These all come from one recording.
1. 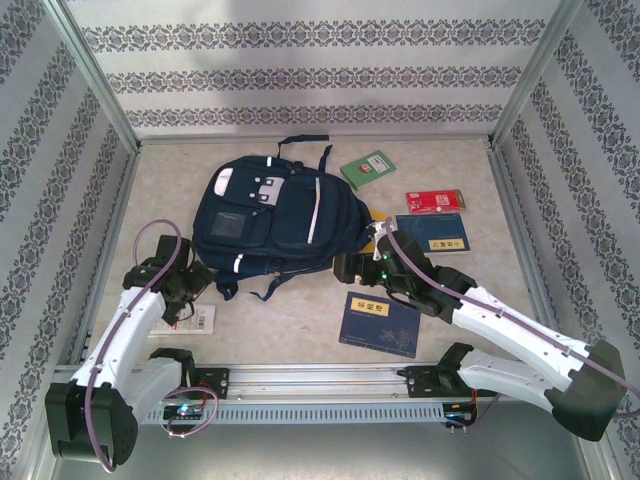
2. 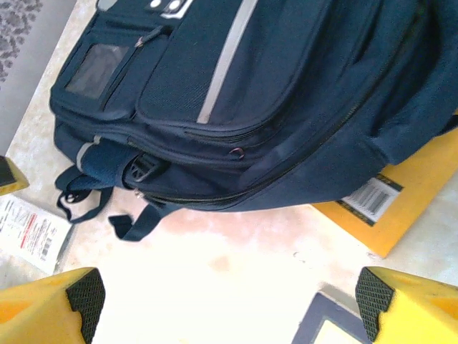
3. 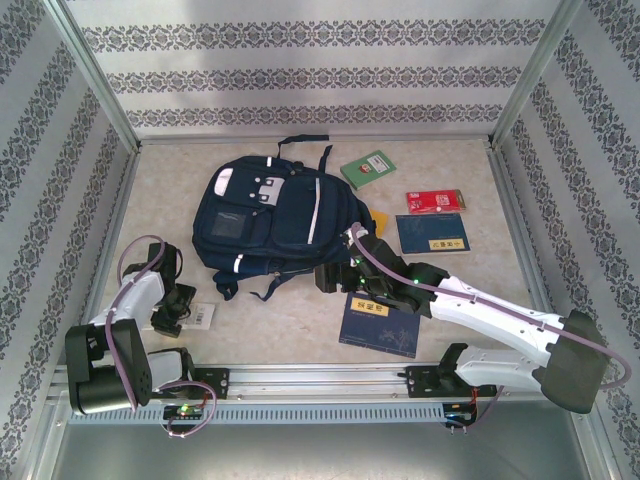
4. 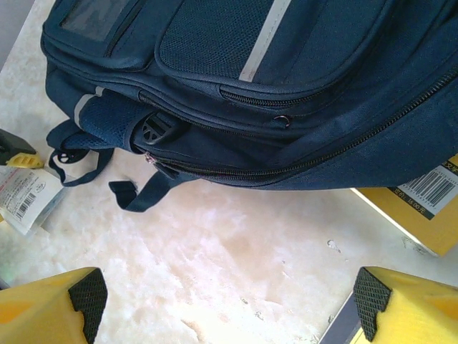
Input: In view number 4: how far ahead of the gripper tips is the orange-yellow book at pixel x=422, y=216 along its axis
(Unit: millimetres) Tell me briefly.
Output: 87 mm ahead.
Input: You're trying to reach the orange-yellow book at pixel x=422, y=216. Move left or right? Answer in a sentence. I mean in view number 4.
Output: The answer is right.
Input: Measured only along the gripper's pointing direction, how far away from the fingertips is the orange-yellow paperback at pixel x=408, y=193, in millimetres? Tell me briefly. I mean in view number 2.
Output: About 113 mm, forward only.
